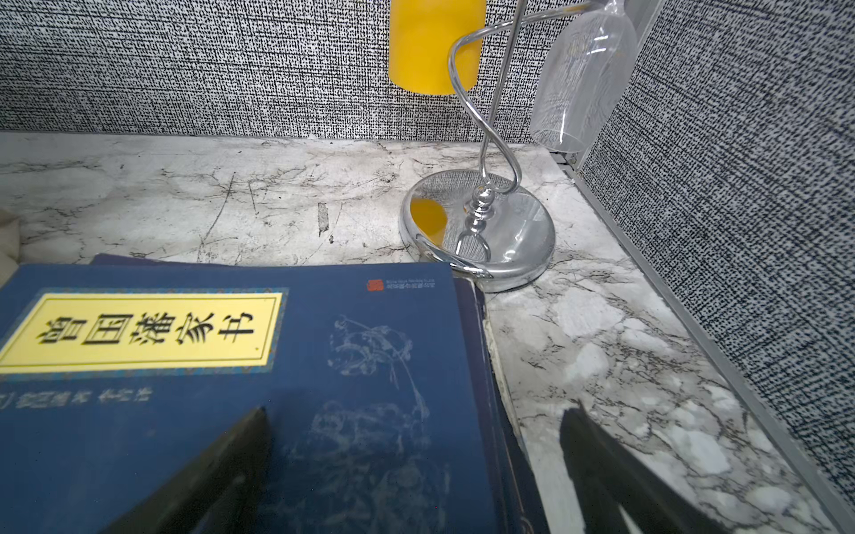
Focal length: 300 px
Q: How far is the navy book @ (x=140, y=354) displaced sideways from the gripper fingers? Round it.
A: left by 0.10 m
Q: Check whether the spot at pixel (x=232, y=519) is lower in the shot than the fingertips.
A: yes
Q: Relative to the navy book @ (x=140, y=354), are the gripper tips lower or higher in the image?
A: lower
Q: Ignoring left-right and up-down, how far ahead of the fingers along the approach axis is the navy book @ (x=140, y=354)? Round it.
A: around 0.02 m
